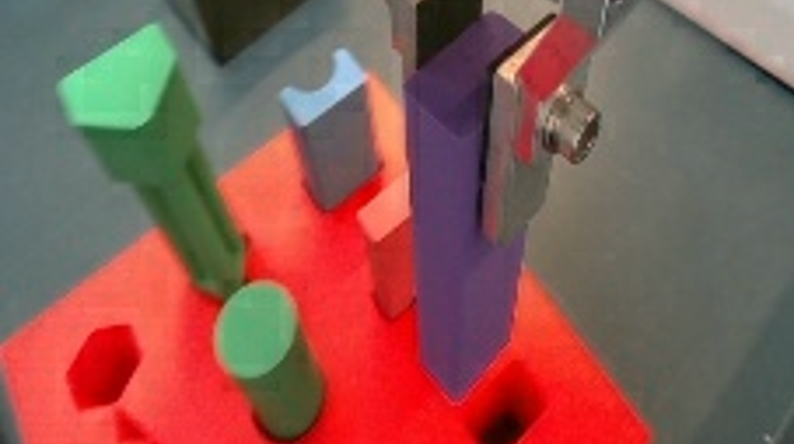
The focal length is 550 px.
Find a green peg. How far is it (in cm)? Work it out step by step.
Pixel: (260, 340)
Opposite edges: (235, 376), (307, 348)
Span in the image = sqrt((307 - 235)^2 + (376 - 348)^2) = 77 px
Real span: about 2.9 cm
Depth = focal length * real span / span in the image = 550 * 2.9 / 77 = 20.7 cm
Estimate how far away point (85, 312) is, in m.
0.28
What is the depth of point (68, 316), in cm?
28.1
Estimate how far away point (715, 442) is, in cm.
29.2
